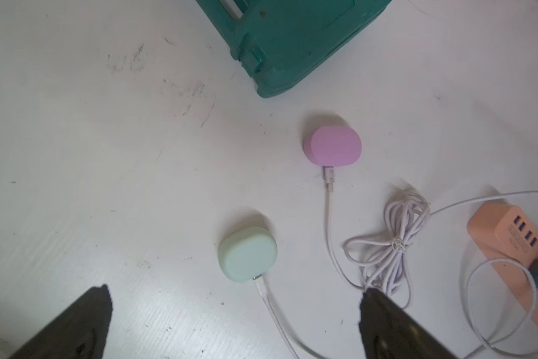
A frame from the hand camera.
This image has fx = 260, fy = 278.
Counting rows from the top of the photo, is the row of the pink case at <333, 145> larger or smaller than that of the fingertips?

smaller

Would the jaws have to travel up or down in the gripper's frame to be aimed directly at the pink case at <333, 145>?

down

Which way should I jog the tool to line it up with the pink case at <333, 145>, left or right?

right

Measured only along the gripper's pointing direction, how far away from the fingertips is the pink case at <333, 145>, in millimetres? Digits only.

185

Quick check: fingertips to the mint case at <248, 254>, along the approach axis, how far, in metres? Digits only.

0.126

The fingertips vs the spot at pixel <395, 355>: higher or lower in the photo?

higher

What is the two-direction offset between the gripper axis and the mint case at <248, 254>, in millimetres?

14 to the right, 111 down

